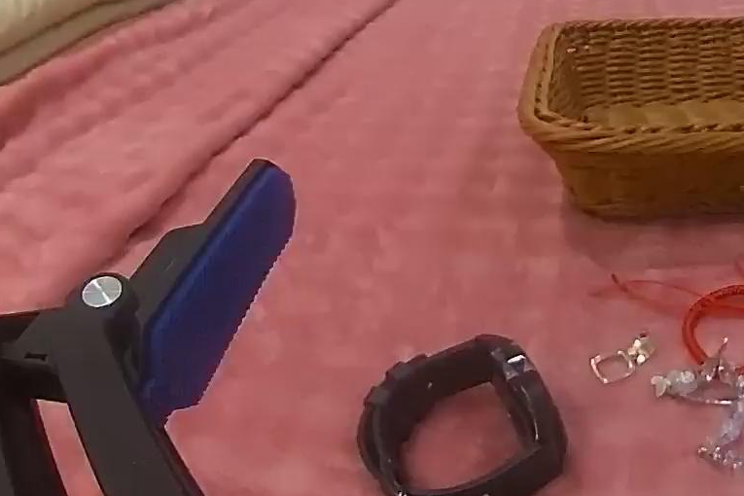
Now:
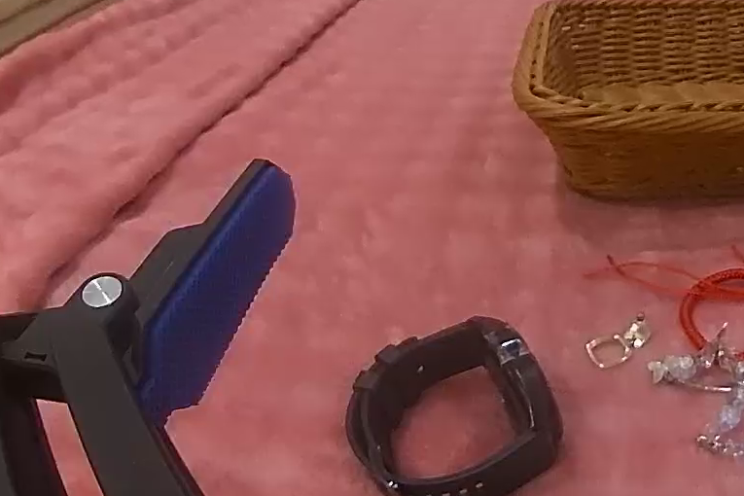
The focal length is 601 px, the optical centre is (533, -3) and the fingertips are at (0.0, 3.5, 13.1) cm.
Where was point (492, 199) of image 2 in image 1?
[500, 219]
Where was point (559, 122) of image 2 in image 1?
[564, 145]
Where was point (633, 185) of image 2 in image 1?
[638, 204]
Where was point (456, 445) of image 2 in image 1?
[465, 457]
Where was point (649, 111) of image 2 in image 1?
[651, 132]
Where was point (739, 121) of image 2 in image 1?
[741, 140]
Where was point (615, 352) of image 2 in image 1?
[618, 367]
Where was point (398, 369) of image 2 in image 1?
[408, 385]
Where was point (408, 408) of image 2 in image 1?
[418, 422]
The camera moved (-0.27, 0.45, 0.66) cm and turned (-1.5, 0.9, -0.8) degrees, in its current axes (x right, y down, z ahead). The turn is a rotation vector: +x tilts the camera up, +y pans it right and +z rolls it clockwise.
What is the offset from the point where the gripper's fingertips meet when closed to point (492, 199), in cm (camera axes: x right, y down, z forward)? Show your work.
Match in image 1: (500, 219)
Lens distortion: small
Without the rotation = (500, 219) rotated by (1.5, -0.9, 0.8) degrees = (488, 201)
Shift in x = 488 - 492 = -4 px, too small to triangulate
Depth by eye ~ 29.2 cm
Right of the camera ~ -2.1 cm
Down from the camera ~ 10.3 cm
From the fingertips = (right, down, depth) - fingertips = (-2.1, 10.3, 29.2) - (0.0, 3.5, 13.1) = (-2.1, 6.8, 16.1) cm
Between the fingers? no
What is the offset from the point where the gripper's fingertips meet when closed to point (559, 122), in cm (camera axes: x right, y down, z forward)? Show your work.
Match in image 1: (564, 145)
Lens distortion: small
Without the rotation = (564, 145) rotated by (1.5, -0.9, 0.8) degrees = (552, 129)
Shift in x = 552 - 559 = -7 px, too small to triangulate
Depth by eye ~ 25.4 cm
Right of the camera = (x - centre x) * depth / focal length = (559 - 533) * 25.4 / 601 = 1.1 cm
Down from the camera = (y - centre y) * depth / focal length = (122 - (-3)) * 25.4 / 601 = 5.3 cm
From the fingertips = (right, down, depth) - fingertips = (1.1, 5.3, 25.4) - (0.0, 3.5, 13.1) = (1.1, 1.8, 12.3) cm
Between the fingers? no
